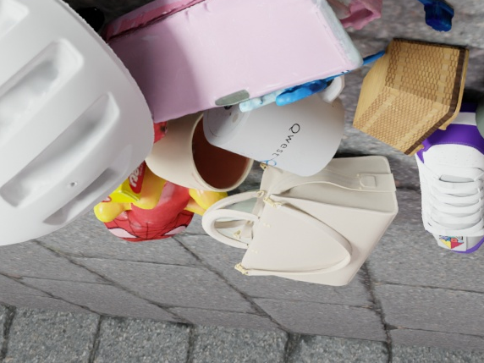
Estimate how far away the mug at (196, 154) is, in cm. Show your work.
Edges: (168, 121), (238, 186)
Real size ≈ 10.0 cm
Size in pixels = √((238 − 168)² + (186 − 121)²) = 96 px
Focal length ≈ 780 px
Depth = focal length × real size / size in pixels = 780 × 10.0 / 96 = 81.2 cm
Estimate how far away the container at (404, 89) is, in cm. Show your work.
Edges: (433, 42), (406, 154)
Real size ≈ 9.7 cm
Size in pixels = √((433 − 406)² + (154 − 42)²) = 115 px
Depth = focal length × real size / size in pixels = 780 × 9.7 / 115 = 65.8 cm
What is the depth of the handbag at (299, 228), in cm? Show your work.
Edges: (202, 227), (397, 202)
Real size ≈ 22.6 cm
Size in pixels = √((397 − 202)² + (227 − 202)²) = 197 px
Depth = focal length × real size / size in pixels = 780 × 22.6 / 197 = 89.5 cm
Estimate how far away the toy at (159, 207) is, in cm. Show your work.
Edges: (94, 211), (226, 193)
Real size ≈ 16.5 cm
Size in pixels = √((226 − 94)² + (211 − 193)²) = 133 px
Depth = focal length × real size / size in pixels = 780 × 16.5 / 133 = 96.8 cm
